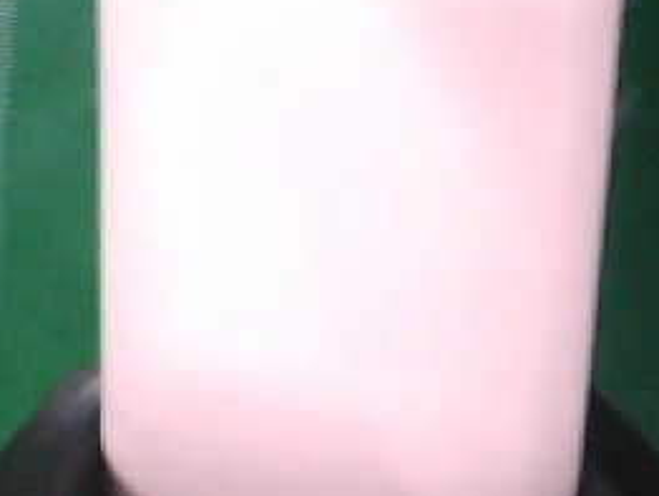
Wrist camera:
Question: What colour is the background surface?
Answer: The background surface is green.

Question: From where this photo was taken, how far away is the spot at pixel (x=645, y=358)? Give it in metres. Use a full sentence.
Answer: The photo places the spot at pixel (x=645, y=358) at a depth of 0.224 metres.

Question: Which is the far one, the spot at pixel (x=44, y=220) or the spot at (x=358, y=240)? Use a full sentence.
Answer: Checking the spot at pixel (x=44, y=220) against the spot at (x=358, y=240), the farther from the camera turns out to be the spot at pixel (x=44, y=220).

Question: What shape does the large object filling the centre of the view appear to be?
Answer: It appears roughly rectangular, with fairly straight sides.

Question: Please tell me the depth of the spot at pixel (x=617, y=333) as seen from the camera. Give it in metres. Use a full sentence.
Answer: Looking through the camera, the spot at pixel (x=617, y=333) is about 0.223 metres away.

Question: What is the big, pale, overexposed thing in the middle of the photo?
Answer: It can't be identified for sure, but it looks like a smooth, plain block or box very close to the camera.

